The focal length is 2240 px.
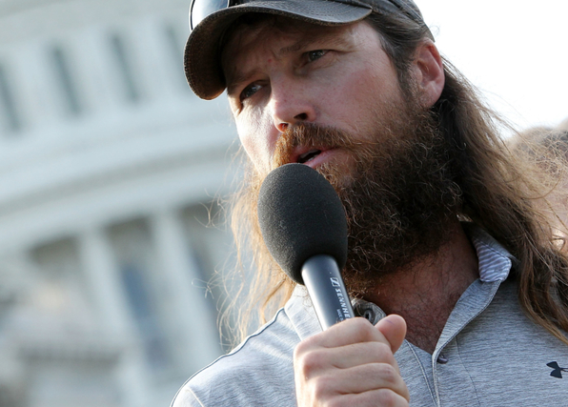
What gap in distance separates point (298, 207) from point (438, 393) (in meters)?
0.46

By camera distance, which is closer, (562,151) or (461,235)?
(461,235)

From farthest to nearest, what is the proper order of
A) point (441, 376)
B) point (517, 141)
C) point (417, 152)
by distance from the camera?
point (517, 141) → point (417, 152) → point (441, 376)

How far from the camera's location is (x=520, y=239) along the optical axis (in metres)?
5.21

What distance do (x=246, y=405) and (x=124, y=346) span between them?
164 ft

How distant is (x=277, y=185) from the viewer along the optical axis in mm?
4551

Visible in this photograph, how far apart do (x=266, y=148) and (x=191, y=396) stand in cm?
66

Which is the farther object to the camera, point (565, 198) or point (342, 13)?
point (565, 198)

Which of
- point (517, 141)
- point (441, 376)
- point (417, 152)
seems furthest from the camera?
point (517, 141)

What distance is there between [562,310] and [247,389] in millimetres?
686

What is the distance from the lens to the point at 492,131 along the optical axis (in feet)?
19.2

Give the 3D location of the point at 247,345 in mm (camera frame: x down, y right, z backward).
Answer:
(323, -83, -5109)

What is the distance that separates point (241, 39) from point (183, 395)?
916mm

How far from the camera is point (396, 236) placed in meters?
5.07

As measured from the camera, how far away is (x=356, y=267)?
16.4 ft

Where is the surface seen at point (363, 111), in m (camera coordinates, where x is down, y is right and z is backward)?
(-0.21, 0.18, -5.07)

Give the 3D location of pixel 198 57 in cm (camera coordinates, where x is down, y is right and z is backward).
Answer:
(-35, -20, -533)

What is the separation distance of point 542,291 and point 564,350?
270mm

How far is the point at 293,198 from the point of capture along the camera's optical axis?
446 centimetres

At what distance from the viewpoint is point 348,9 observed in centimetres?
513

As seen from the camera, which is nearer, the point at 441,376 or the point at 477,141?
the point at 441,376

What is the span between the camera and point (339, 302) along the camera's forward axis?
3.86 metres

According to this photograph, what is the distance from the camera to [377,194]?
504 centimetres
